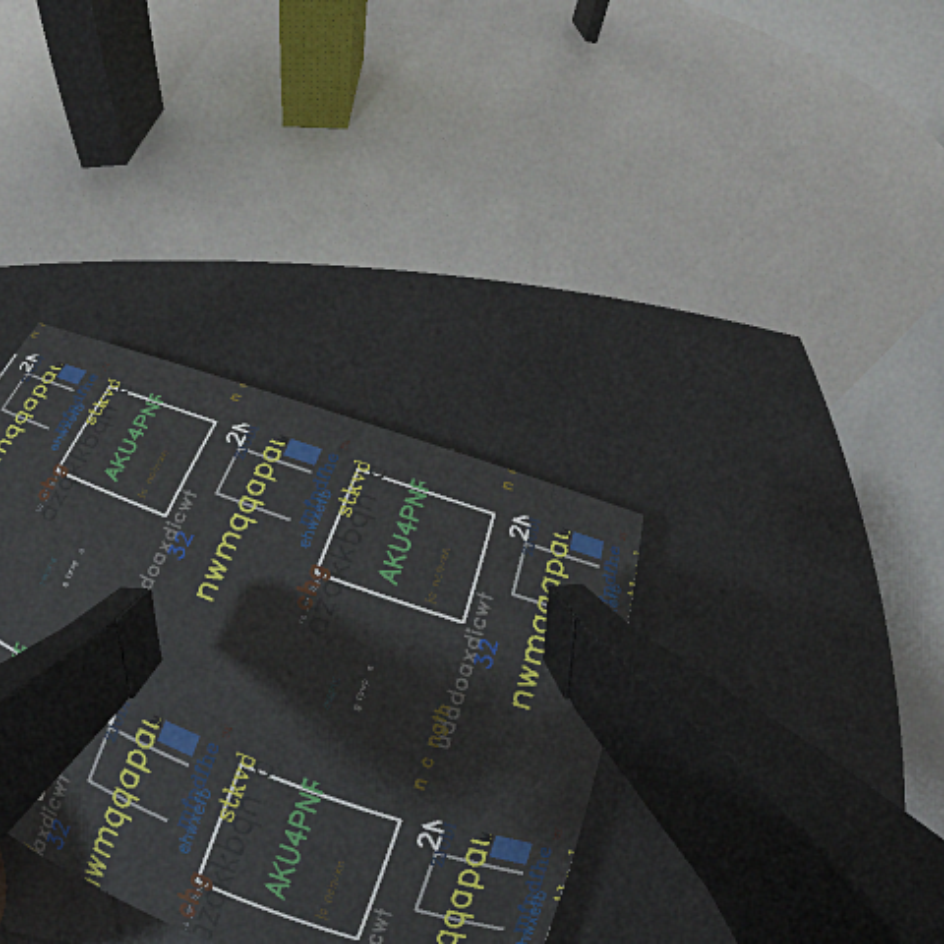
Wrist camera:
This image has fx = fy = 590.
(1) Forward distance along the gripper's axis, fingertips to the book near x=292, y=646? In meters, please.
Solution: 0.024 m
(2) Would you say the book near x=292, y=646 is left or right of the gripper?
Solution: Left
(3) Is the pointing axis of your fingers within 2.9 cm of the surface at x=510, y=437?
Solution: No
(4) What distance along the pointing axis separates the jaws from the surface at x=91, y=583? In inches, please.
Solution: 1.2 in
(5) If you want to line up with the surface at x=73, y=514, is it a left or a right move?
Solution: Left
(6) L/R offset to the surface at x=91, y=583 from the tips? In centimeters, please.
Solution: Left: 8.0 cm
